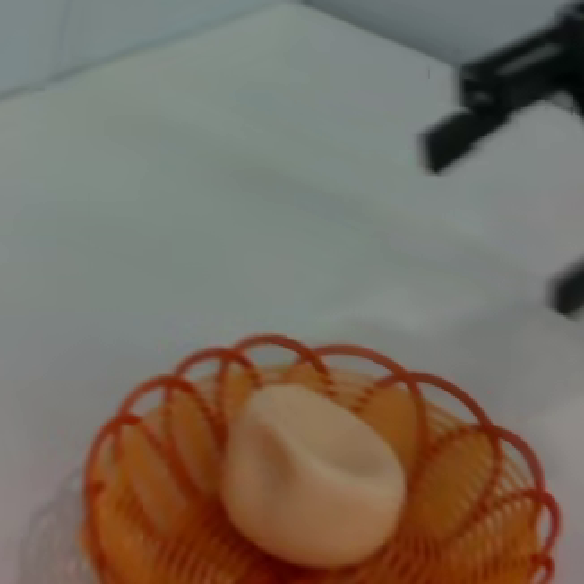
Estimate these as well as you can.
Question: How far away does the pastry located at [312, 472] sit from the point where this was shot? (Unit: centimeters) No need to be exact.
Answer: 33 cm

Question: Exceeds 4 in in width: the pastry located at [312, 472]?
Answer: No

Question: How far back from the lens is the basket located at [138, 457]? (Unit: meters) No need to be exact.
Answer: 0.34 m

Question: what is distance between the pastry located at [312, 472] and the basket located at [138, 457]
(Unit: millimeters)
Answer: 53 mm

